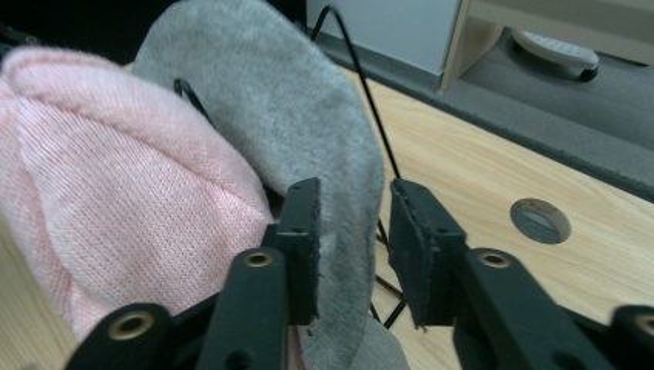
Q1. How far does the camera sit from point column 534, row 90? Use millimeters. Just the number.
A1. 1414

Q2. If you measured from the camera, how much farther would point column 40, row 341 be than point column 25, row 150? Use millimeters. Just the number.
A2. 147

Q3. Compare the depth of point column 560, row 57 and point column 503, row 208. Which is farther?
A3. point column 560, row 57

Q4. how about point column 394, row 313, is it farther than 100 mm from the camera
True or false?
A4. True

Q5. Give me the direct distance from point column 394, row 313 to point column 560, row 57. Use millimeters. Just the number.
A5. 1658

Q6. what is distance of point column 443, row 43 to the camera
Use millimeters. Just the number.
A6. 1295

